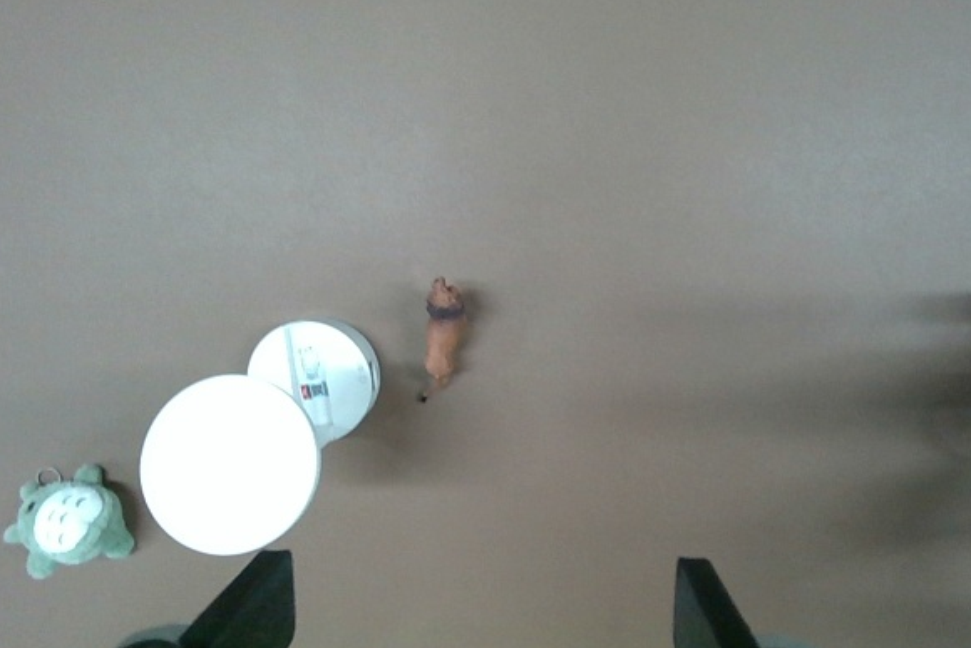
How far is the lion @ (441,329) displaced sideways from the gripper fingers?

65 mm left.

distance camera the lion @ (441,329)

About 571 mm.

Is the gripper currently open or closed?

The gripper is open, with its two fingers set well apart.

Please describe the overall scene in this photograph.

Several objects rest on a plain, brownish-grey surface viewed from above. A green plush toy with a white belly lies at the left, beside two round white objects, and a small brown animal figurine stands near the centre. Dark gripper fingers are visible along the bottom edge, and blurred shadows extend from the right.

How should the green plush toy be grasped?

Gently, around its soft body.

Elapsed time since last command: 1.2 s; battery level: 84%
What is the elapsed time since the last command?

The elapsed time since the last command is 1.2 s.

